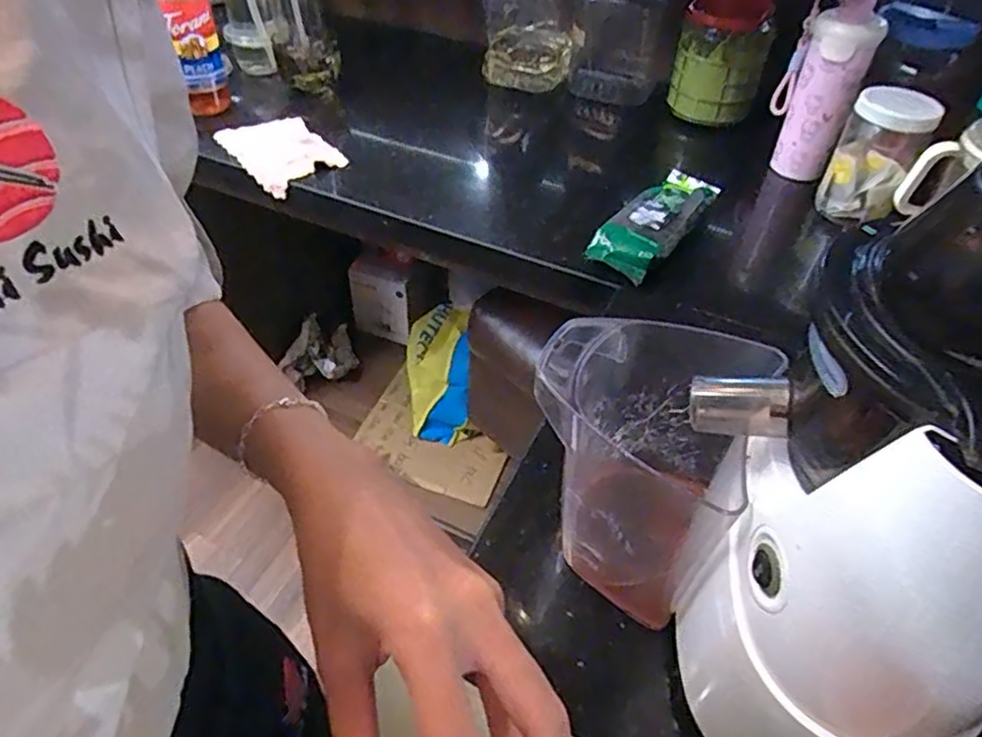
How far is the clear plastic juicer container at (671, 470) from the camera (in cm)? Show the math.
Endpoints: (657, 321), (657, 630)
Real size ≈ 20.9 cm
Size in the image = 630 - 321 = 309 px
Focal length ≈ 650 px
Distance = focal length * real size / size in the image = 650 * 20.9 / 309 = 44.0 cm
